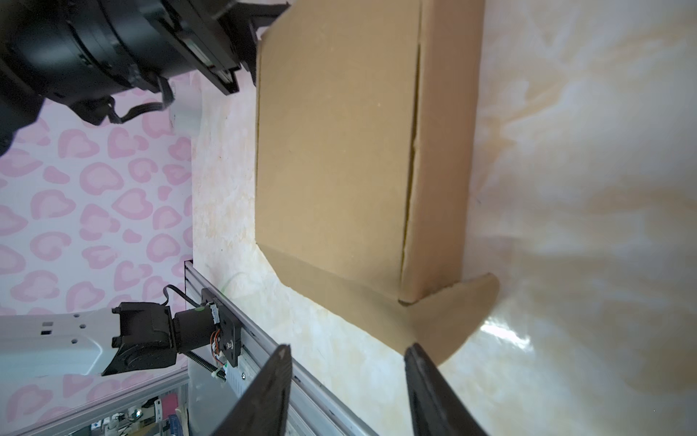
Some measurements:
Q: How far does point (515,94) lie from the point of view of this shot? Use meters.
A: 0.112 m or so.
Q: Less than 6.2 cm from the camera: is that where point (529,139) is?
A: No.
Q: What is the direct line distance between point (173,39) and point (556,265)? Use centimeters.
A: Somewhere around 23.5 cm.
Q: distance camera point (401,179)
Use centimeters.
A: The camera is 10.1 cm from point (401,179).
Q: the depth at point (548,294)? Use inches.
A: Looks like 4.1 in.
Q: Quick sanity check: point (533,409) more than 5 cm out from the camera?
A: Yes.
